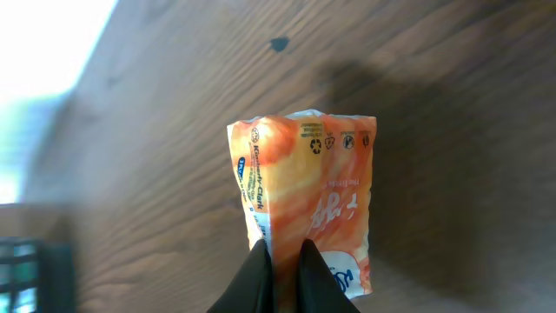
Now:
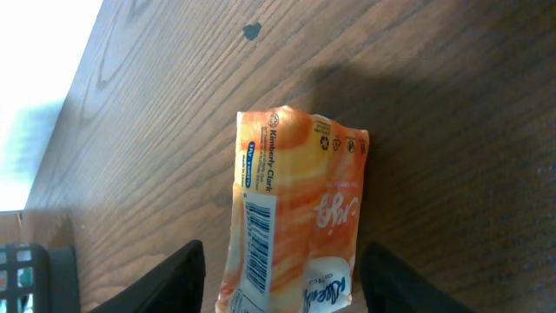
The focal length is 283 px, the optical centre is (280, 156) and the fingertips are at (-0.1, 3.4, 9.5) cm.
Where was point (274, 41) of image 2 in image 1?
[302, 55]
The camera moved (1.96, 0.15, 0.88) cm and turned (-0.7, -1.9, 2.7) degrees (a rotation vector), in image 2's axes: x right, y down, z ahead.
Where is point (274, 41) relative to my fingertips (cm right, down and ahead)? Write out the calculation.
Match in image 1: (302, 55)
Lens distortion: small
With the camera's turn undone = (302, 55) rotated by (0.7, 1.9, -2.7) degrees = (307, 50)
Shift in x = 307 − 274 = 33 px
Pixels from centre = 307 − 280 = 27 px
Depth = (focal length × move right − pixels from centre × move ahead) ÷ shift = (283 × 1.96 − 27 × 0.88) ÷ 33 = (554.68 − 23.76) ÷ 33 = 530.92 ÷ 33 = 16.1 cm
Right of the camera = (x − centre x) × depth ÷ focal length = (274 − 280) × 16.1 ÷ 283 = -0.3 cm
Down from the camera = (y − centre y) × depth ÷ focal length = (41 − 156) × 16.1 ÷ 283 = -6.5 cm
Offset = (right, down, depth) − fingertips = (-0.3, -6.5, 16.1) − (-0.1, 3.4, 9.5) = (-0.2, -9.9, 6.6) cm
Would the fingertips close on that exact spot? no
